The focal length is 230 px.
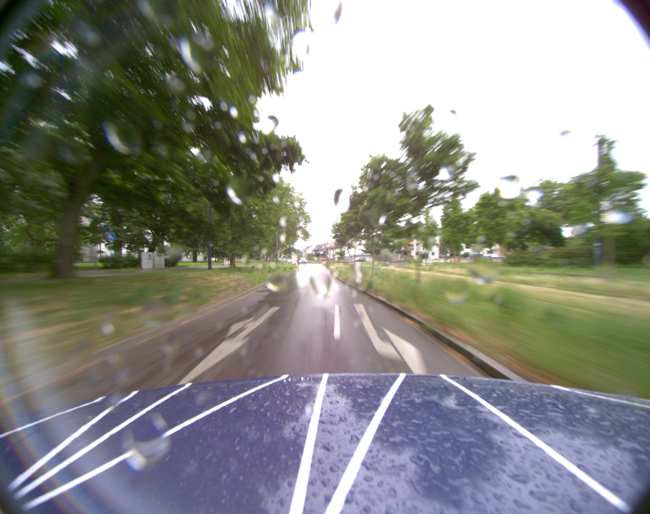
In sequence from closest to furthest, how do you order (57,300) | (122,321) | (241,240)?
(122,321) → (57,300) → (241,240)

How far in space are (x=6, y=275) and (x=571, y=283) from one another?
2909 cm

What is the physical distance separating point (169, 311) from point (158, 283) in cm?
438

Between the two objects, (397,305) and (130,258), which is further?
(130,258)

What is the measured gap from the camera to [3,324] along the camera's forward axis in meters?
4.59

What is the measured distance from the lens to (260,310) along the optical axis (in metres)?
7.83

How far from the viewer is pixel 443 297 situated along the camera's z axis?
6.09 m

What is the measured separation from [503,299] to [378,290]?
4596mm

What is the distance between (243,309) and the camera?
799cm

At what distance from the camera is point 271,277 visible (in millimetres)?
17819

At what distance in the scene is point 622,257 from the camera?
749 inches

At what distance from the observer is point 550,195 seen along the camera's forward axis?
87.3 feet

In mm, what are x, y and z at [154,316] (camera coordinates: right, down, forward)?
(-4725, 1572, 6284)

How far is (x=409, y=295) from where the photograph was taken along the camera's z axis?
23.5ft

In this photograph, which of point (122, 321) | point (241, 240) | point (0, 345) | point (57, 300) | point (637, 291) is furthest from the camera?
point (241, 240)

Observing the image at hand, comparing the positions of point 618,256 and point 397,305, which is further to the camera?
point 618,256

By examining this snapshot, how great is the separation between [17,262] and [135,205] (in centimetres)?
803

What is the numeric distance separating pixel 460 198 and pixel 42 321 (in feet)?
36.0

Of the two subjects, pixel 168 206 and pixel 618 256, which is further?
pixel 618 256

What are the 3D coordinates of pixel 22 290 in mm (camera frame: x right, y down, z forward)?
(-8929, 910, 6719)

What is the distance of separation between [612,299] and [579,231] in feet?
79.4

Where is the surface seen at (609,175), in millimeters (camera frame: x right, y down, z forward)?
(13096, -3876, 10549)

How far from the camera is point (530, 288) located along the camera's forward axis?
1155 centimetres
